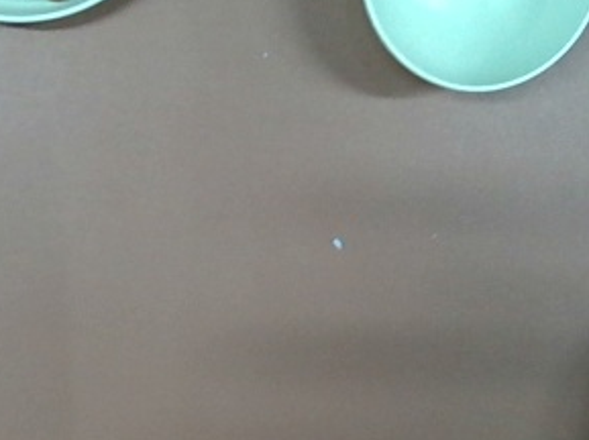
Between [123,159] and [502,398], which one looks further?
[502,398]

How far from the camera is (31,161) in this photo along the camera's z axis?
19.01 inches

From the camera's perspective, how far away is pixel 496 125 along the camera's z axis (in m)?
0.527

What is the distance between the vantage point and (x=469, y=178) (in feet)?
1.733

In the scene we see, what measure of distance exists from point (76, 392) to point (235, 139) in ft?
0.637

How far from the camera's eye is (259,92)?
0.500 m

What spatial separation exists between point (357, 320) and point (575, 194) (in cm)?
16.3

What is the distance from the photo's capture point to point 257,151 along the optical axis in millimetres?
504

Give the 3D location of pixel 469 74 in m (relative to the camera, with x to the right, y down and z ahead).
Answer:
(0.101, -0.083, 0.489)

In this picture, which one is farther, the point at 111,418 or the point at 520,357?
the point at 520,357

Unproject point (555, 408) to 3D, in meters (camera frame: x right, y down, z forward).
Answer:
(0.180, 0.132, 0.557)

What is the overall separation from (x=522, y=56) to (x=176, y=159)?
0.696ft

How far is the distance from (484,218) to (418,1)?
14.3 cm

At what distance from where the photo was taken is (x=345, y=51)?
19.93 inches

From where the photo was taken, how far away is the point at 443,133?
1.712 feet

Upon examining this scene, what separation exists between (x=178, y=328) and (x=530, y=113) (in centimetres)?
26.3

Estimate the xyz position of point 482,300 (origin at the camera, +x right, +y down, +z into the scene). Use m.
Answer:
(0.124, 0.055, 0.539)

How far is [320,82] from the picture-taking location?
0.506m

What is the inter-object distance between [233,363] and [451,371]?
149 mm

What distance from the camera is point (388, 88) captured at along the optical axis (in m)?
0.513
